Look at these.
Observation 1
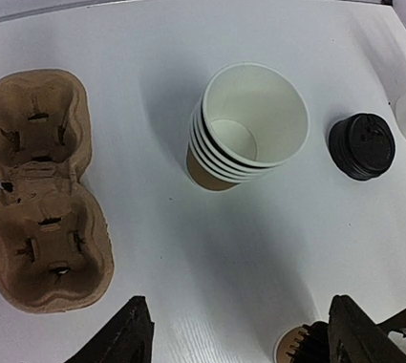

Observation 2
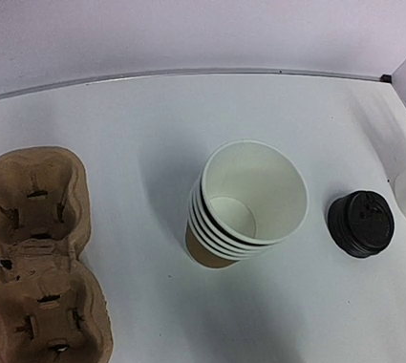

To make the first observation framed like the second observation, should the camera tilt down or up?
Up
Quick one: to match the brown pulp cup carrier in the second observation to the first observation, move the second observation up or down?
Up
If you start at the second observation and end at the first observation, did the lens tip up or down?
Down
